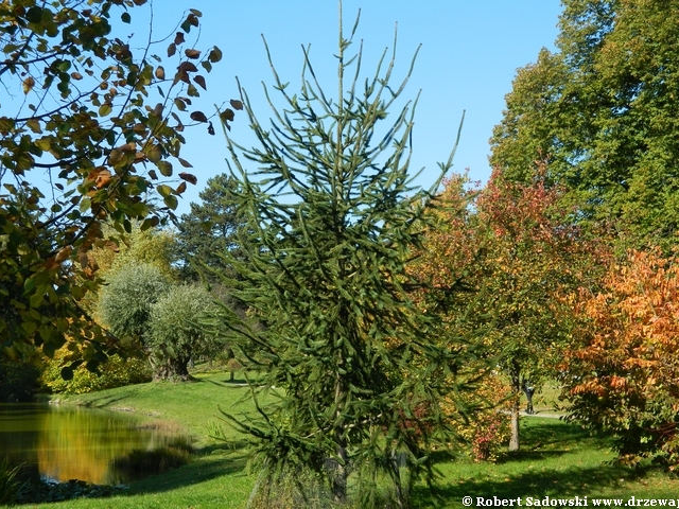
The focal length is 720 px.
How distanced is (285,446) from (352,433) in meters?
1.18

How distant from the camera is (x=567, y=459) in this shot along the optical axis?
15.9 m

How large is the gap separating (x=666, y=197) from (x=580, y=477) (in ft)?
40.9

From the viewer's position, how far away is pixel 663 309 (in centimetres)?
1197

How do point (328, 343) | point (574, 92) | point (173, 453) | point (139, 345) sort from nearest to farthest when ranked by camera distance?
point (139, 345) → point (328, 343) → point (173, 453) → point (574, 92)

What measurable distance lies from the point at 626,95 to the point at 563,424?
39.5ft

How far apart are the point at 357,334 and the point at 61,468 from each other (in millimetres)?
14135

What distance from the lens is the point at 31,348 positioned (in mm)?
3643

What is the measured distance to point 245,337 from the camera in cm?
877

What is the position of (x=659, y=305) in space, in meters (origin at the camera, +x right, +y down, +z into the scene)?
(5.47, 0.88, 12.12)

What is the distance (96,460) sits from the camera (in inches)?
834

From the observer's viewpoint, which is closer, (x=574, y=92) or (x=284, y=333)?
(x=284, y=333)

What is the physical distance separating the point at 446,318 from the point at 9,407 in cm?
3188

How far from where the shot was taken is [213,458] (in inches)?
804

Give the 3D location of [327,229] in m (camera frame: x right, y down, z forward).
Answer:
(-0.16, -0.32, 9.15)

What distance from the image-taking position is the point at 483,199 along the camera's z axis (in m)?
16.9

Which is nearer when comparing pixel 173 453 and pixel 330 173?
pixel 330 173

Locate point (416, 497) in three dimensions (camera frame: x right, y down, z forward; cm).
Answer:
(127, 403, 1180)

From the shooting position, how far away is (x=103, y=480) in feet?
59.7

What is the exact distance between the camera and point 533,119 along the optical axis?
2786 cm

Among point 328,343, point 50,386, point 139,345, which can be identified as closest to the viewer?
point 139,345

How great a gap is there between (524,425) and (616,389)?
9.26 meters
